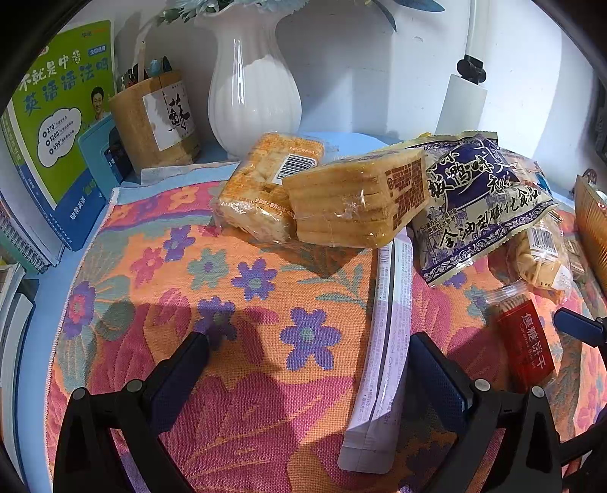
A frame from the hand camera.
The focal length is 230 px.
The estimated depth of the point at [306, 347] from the camera is 4.2 in.
The 3D distance between the point at [425, 114] and the point at [306, 347] comes to 12.9 in.
Between the point at [378, 230] and the point at [367, 310], the object deeper in the scene is the point at [367, 310].
The point at [425, 114] is farther from the camera than the point at [351, 377] by 5.6 in.
